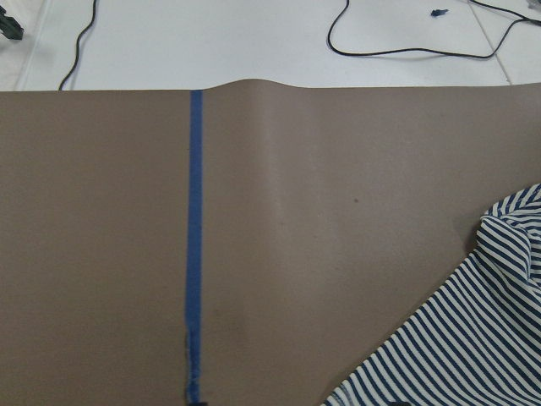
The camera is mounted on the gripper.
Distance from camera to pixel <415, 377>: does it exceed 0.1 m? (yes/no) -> Yes.
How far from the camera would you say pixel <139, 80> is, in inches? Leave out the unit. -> 18.9
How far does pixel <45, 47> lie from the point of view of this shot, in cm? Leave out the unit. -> 49.3
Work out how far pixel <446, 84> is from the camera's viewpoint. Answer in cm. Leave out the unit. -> 52.4
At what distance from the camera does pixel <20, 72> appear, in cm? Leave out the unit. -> 47.1
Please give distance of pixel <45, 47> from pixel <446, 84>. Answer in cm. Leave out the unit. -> 52.1
